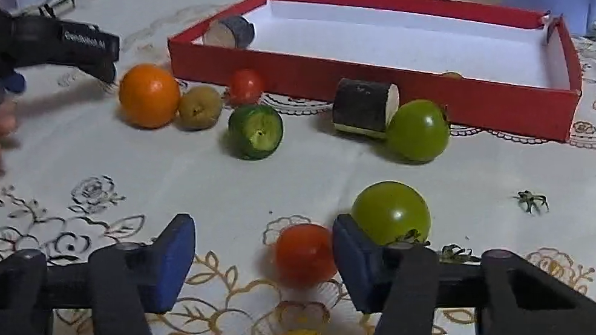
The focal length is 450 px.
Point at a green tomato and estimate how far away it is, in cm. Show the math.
Location: (418, 132)
Endpoints: (403, 157), (436, 104)
Size in the image = √((436 - 403)² + (157 - 104)²) = 62 px
Physical size ≈ 3.5 cm
Distance = focal length × physical size / size in the image = 450 × 3.5 / 62 = 25.4 cm
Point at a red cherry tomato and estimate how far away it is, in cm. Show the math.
Location: (304, 247)
Endpoints: (299, 224), (309, 286)
Size in the image = √((309 - 299)² + (286 - 224)²) = 63 px
Physical size ≈ 2.6 cm
Distance = focal length × physical size / size in the image = 450 × 2.6 / 63 = 18.6 cm
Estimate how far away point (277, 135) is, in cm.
26.5
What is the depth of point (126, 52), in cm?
45.3
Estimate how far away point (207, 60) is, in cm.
35.5
